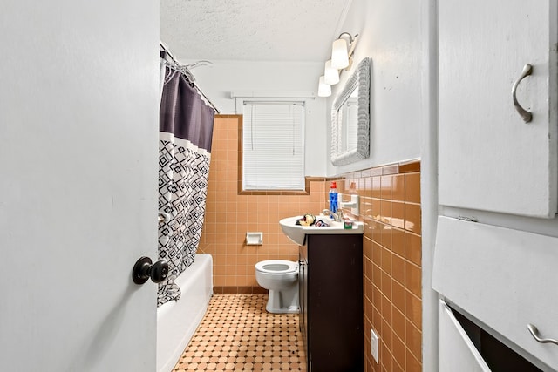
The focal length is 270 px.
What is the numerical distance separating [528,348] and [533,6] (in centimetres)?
56

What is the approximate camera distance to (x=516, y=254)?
47 centimetres

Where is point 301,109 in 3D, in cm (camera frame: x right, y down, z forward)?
(24, -81, 281)

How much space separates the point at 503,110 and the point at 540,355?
408 mm

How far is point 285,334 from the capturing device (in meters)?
1.98

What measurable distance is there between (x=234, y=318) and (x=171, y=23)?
97.2 inches

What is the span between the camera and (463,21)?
61 centimetres

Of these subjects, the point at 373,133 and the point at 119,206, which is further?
the point at 373,133

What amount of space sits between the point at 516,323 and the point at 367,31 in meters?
1.55

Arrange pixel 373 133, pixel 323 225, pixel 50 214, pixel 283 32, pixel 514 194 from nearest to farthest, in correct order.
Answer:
1. pixel 50 214
2. pixel 514 194
3. pixel 373 133
4. pixel 323 225
5. pixel 283 32

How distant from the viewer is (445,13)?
0.69 m

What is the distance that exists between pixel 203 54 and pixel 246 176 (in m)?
1.28

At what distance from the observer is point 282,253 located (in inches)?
106

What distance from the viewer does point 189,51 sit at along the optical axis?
2.59 metres

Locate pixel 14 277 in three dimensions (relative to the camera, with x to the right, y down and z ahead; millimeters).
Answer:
(-336, 116, 336)

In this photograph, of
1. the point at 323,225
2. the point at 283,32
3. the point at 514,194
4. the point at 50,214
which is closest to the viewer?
the point at 50,214

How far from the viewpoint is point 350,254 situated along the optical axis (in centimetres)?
152

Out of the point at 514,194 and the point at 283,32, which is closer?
the point at 514,194

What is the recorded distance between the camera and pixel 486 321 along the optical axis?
528mm

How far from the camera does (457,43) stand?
0.64m

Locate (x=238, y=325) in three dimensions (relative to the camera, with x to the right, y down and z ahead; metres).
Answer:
(-0.32, 1.11, 2.11)

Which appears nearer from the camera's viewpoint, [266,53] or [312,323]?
[312,323]

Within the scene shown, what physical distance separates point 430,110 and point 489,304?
1.71 feet
